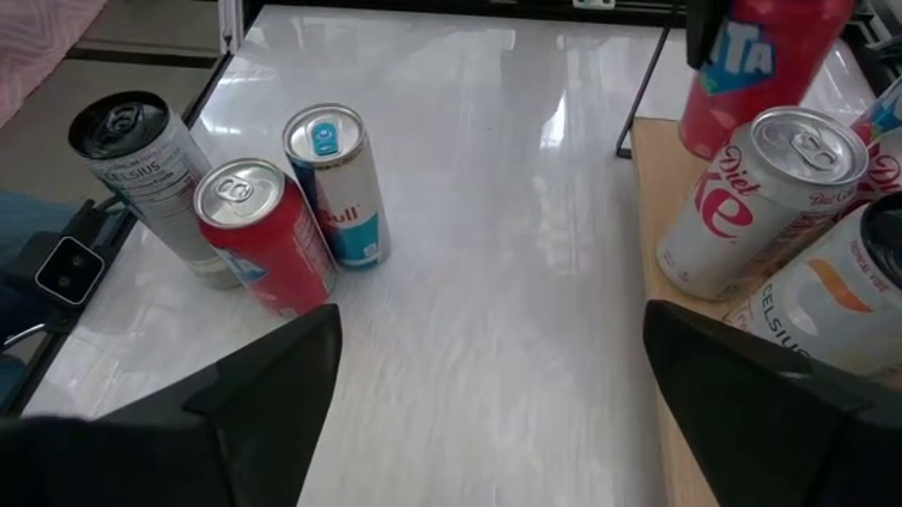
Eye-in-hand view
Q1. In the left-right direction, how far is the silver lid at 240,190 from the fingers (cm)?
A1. Should be 13.5 centimetres left.

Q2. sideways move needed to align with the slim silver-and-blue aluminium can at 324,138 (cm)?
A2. 8.7 centimetres left, more or less.

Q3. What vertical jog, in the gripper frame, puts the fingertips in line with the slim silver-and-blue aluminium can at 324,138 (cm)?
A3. A correction of 2.4 centimetres up.

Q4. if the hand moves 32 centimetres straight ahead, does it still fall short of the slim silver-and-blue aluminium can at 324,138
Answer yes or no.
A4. no

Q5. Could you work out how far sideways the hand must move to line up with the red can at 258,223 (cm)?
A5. It comes to 12.0 centimetres left.

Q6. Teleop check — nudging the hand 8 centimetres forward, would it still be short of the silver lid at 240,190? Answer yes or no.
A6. yes

